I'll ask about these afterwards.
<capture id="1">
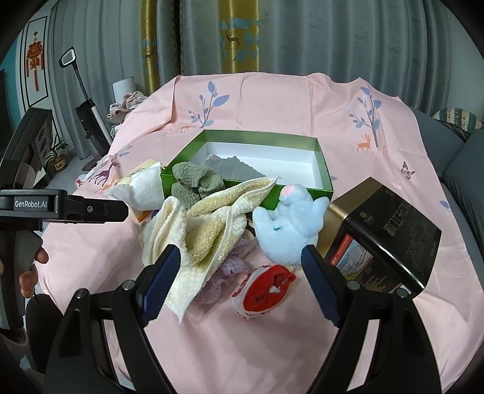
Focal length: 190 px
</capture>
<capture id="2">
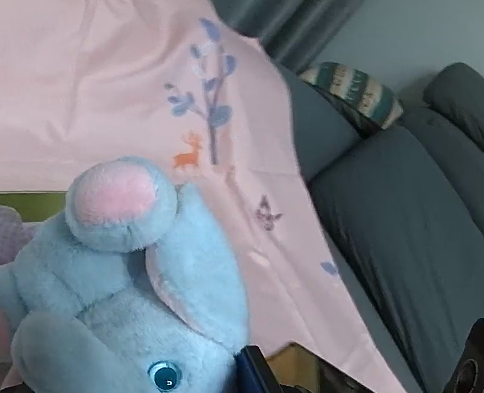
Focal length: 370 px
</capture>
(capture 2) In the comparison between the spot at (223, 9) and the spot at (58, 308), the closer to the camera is the spot at (58, 308).
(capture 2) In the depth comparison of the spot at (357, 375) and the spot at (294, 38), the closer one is the spot at (357, 375).
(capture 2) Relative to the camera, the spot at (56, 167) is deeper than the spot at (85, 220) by 28.5 centimetres.
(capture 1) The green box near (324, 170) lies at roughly 29.6 centimetres from the camera.
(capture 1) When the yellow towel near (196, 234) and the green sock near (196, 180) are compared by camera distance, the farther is the green sock.
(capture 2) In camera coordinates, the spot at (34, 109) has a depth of 38.9 centimetres.
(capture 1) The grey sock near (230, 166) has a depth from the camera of 36.4 centimetres.
